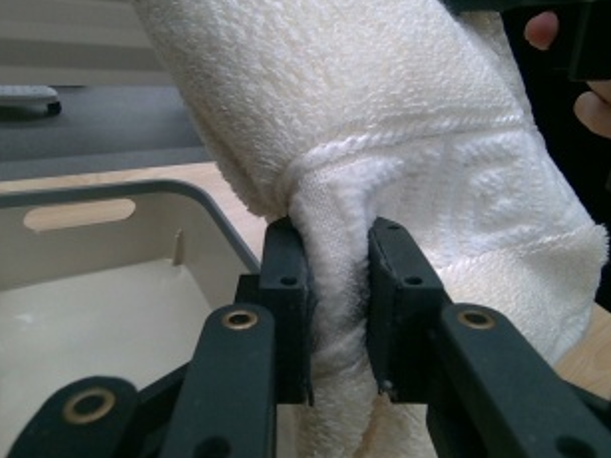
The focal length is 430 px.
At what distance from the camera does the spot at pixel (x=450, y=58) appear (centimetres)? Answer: 12cm
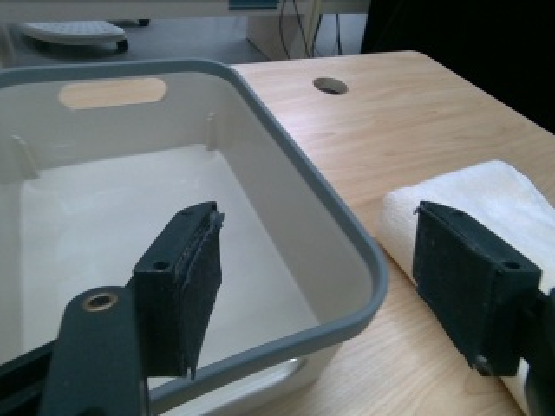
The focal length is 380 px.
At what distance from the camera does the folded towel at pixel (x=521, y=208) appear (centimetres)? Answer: 32cm
